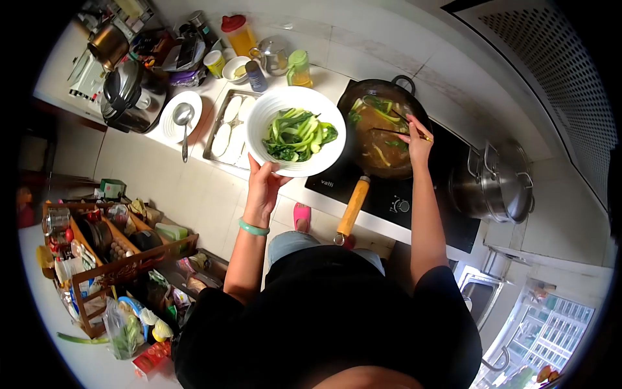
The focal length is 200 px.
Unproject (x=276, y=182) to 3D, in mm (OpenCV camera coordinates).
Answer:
(-91, -25, 411)

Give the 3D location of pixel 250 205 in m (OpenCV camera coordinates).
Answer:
(-0.130, 0.022, 0.357)

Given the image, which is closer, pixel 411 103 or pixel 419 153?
pixel 419 153

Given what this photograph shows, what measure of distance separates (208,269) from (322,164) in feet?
4.162

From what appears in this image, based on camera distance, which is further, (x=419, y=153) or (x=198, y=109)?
(x=198, y=109)

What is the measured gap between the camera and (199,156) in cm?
60.6

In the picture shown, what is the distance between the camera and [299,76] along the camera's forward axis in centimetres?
58.5

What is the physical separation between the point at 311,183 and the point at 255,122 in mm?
312

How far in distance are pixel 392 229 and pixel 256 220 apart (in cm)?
46.5

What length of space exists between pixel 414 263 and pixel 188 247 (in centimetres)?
149.8

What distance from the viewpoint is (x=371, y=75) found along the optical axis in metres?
0.665

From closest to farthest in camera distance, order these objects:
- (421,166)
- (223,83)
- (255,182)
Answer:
(255,182) → (421,166) → (223,83)

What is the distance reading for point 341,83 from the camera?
0.675m

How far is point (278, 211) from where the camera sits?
1441mm

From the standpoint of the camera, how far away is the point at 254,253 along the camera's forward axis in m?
0.363

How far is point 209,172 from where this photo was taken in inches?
53.44

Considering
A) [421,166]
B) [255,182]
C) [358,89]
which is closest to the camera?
[255,182]

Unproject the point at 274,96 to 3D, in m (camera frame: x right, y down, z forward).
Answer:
(-0.107, -0.227, 0.412)

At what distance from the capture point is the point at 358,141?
22.93 inches

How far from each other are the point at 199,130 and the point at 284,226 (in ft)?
3.167

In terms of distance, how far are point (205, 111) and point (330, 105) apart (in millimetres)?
527

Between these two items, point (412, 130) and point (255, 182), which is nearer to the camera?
point (255, 182)

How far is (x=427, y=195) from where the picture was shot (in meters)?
0.414
